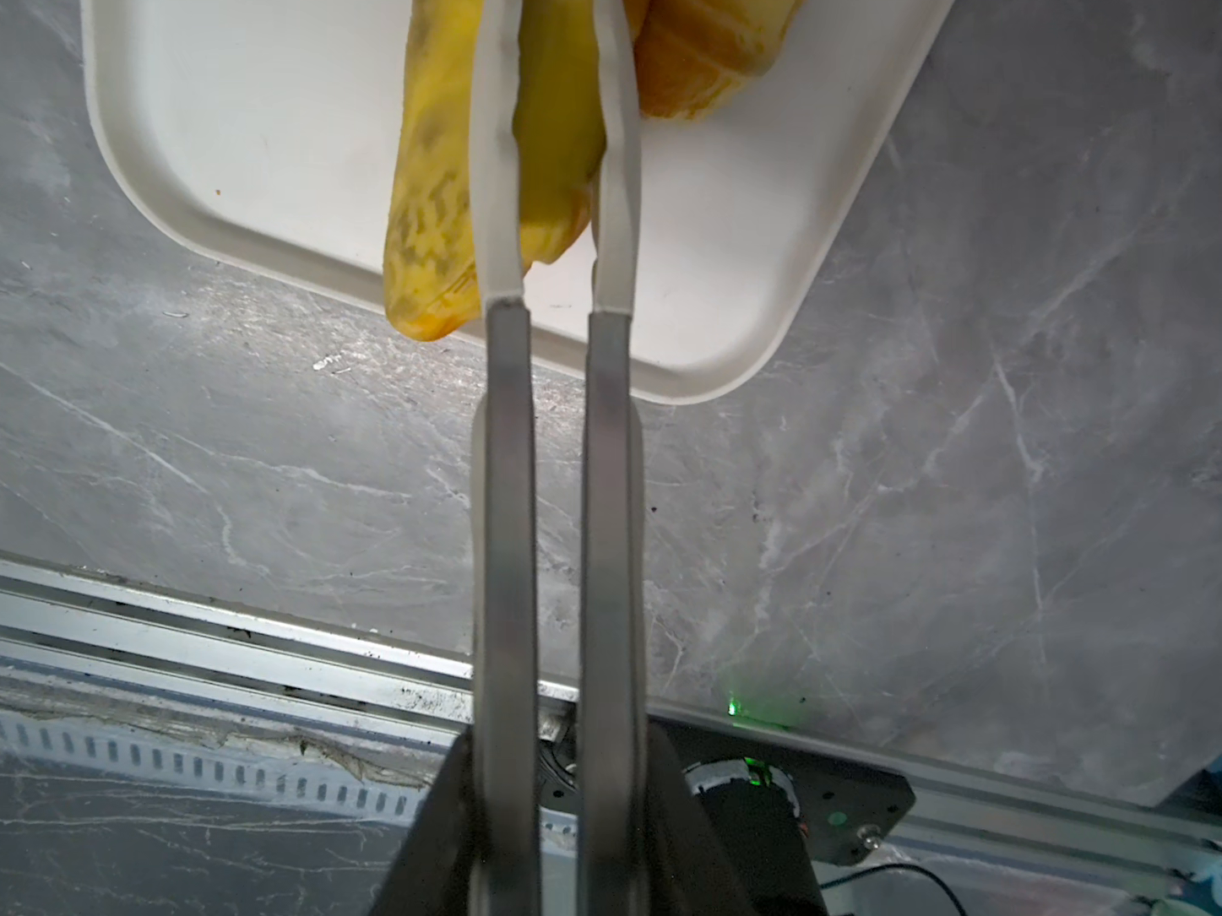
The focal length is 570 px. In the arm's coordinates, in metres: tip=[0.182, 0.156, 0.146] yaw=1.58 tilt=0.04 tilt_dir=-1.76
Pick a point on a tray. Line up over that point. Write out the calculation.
Tray: pixel (242, 46)
Where the gripper would land: (560, 406)
Offset right in the image ≈ -0.093 m
Offset up in the image ≈ 0.109 m
Image right, in the arm's axes = (cos(yaw), sin(yaw)) = (cos(1.58), sin(1.58)) = (-0.009, 1.000)
Image up, in the arm's axes = (-sin(yaw), cos(yaw)) = (-1.000, -0.009)
Move = offset right × image right + offset up × image up = -0.093 × (-0.009, 1.000) + 0.109 × (-1.000, -0.009) = (-0.108, -0.094) m
Goal = tip + move = (0.182, 0.156) + (-0.108, -0.094) = (0.074, 0.062) m
Length of the move = √((-0.108)² + (-0.094)²) = 0.143 m
Already lined up (within 0.02 m)? 0.143 ≥ 0.02, so no
